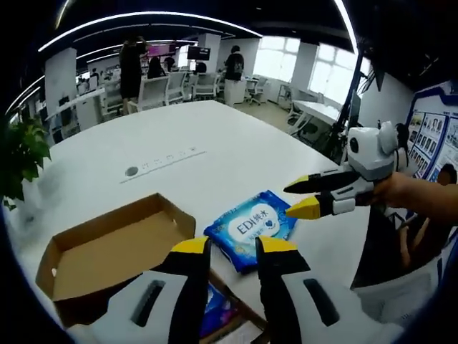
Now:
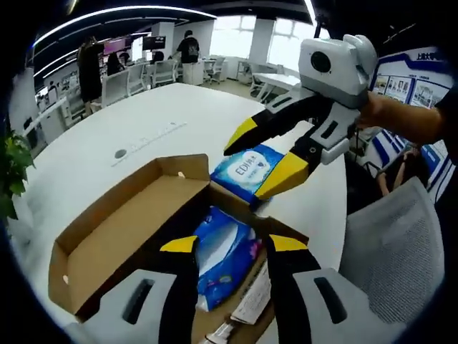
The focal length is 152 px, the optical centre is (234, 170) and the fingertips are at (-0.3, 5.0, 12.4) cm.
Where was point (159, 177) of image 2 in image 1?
[159, 212]
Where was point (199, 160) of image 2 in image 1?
[187, 220]
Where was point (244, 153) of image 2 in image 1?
[254, 206]
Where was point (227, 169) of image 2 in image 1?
[228, 223]
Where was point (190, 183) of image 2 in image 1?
[179, 236]
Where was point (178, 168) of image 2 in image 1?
[173, 215]
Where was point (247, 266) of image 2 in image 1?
[216, 327]
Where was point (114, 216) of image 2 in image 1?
[111, 235]
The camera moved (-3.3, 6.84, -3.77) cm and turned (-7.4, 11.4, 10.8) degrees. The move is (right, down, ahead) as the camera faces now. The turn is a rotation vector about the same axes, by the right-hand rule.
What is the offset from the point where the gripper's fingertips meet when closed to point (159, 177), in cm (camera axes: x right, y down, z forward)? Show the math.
In image 1: (159, 212)
Lens distortion: too large to triangulate
Depth by eye ≈ 28.4 cm
Right of the camera ≈ -15.3 cm
Down from the camera ≈ 1.5 cm
From the fingertips = (right, down, depth) - fingertips = (-15.3, 1.5, 28.4) - (-0.3, 5.0, 12.4) = (-15.0, -3.5, 16.0) cm
Would closing now pinch that exact spot? no
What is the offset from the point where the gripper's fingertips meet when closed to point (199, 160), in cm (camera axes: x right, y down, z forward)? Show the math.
In image 1: (187, 220)
Lens distortion: too large to triangulate
Depth by eye ≈ 20.9 cm
Right of the camera ≈ -5.0 cm
Down from the camera ≈ -1.4 cm
From the fingertips = (right, down, depth) - fingertips = (-5.0, -1.4, 20.9) - (-0.3, 5.0, 12.4) = (-4.7, -6.4, 8.5) cm
Would closing now pinch that exact spot? no
